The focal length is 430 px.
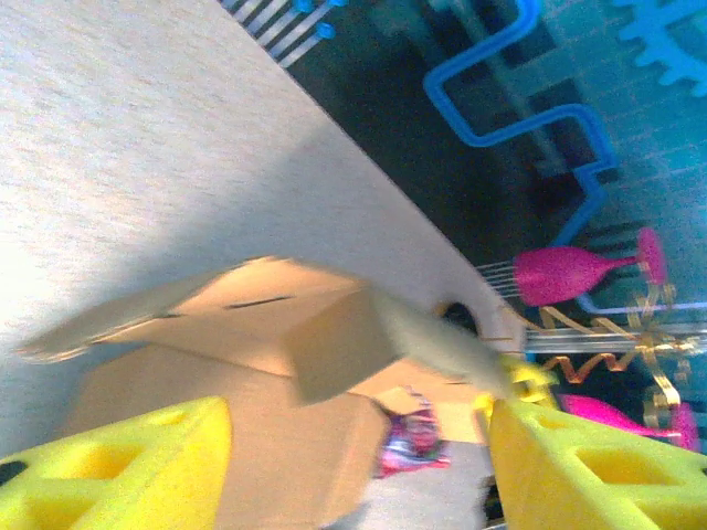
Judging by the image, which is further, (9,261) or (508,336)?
(508,336)

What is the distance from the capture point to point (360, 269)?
60.4cm

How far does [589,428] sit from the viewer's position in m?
0.074

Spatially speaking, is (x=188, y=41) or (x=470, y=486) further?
(x=470, y=486)

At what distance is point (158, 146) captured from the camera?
0.426 m

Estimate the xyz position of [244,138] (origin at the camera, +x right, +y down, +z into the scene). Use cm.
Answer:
(-12.7, -14.7, 50.0)

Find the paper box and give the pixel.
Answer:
(266, 364)

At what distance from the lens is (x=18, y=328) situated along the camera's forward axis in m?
0.327

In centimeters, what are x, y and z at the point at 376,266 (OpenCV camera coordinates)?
(3.3, 0.3, 62.8)

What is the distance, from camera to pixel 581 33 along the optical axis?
1.396ft

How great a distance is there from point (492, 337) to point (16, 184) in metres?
0.761

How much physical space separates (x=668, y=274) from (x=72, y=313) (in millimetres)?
809

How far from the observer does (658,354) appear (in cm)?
77.1

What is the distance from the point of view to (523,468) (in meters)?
0.076

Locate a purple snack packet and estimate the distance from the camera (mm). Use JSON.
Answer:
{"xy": [414, 442], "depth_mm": 580}

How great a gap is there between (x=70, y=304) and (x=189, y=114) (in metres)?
0.226

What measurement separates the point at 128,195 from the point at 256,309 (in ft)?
0.874

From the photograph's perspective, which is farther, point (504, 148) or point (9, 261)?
point (504, 148)

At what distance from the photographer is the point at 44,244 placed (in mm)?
347
